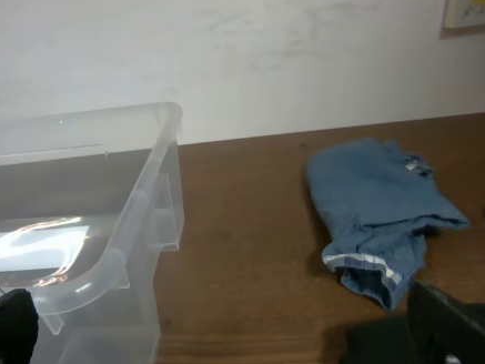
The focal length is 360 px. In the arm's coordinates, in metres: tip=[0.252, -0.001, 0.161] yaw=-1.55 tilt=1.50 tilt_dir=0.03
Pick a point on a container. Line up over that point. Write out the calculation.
Container: at (30, 203)
Going straight down, the gripper lands: below the image
Gap right in the image ≈ -0.246 m
Gap up in the image ≈ 0.313 m
Image right, in the arm's axes = (cos(yaw), sin(yaw)) = (cos(-1.55), sin(-1.55)) = (0.021, -1.000)
Image up, in the arm's axes = (-sin(yaw), cos(yaw)) = (1.000, 0.021)
Move = gap right · image right + gap up · image up = -0.246 · (0.021, -1.000) + 0.313 · (1.000, 0.021) = (0.308, 0.253) m
Goal = tip + move = (0.252, -0.001) + (0.308, 0.253) = (0.560, 0.252) m
Length of the move = √(0.308² + 0.253²) = 0.399 m
Already lined up (within 0.02 m)? 0.399 ≥ 0.02, so no
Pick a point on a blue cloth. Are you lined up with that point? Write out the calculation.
Blue cloth: at (379, 200)
Going straight down, the gripper lands: below the image
Gap right in the image ≈ 0.158 m
Gap up in the image ≈ 0.247 m
Image right, in the arm's axes = (cos(yaw), sin(yaw)) = (cos(-1.55), sin(-1.55)) = (0.021, -1.000)
Image up, in the arm's axes = (-sin(yaw), cos(yaw)) = (1.000, 0.021)
Move = gap right · image right + gap up · image up = 0.158 · (0.021, -1.000) + 0.247 · (1.000, 0.021) = (0.250, -0.153) m
Goal = tip + move = (0.252, -0.001) + (0.250, -0.153) = (0.502, -0.154) m
Length of the move = √(0.250² + (-0.153)²) = 0.293 m
Lined up (within 0.02 m)? 0.293 ≥ 0.02, so no
